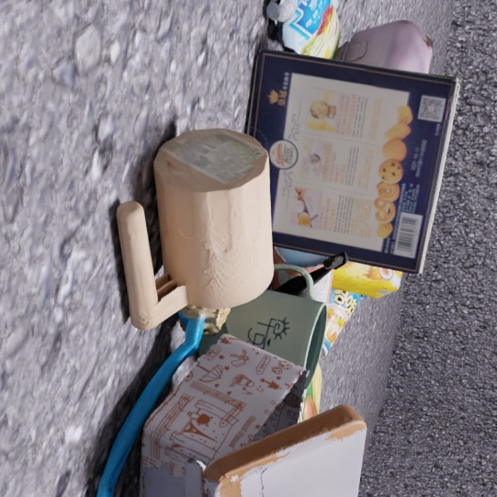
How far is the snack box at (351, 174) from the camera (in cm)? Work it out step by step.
Endpoints: (245, 131), (445, 161)
Physical size ~ 18.7 cm
Size in the image = sqrt((445 - 245)**2 + (161 - 131)**2) = 202 px
Focal length ~ 840 px
Distance = focal length * physical size / size in the image = 840 * 18.7 / 202 = 77.8 cm
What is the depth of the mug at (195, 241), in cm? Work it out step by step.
Endpoints: (209, 128), (210, 311)
Physical size ~ 13.0 cm
Size in the image = sqrt((210 - 209)**2 + (311 - 128)**2) = 183 px
Distance = focal length * physical size / size in the image = 840 * 13.0 / 183 = 59.7 cm
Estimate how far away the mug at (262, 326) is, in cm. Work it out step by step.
Endpoints: (202, 338), (313, 375)
Physical size ~ 11.0 cm
Size in the image = sqrt((313 - 202)**2 + (375 - 338)**2) = 117 px
Distance = focal length * physical size / size in the image = 840 * 11.0 / 117 = 79.0 cm
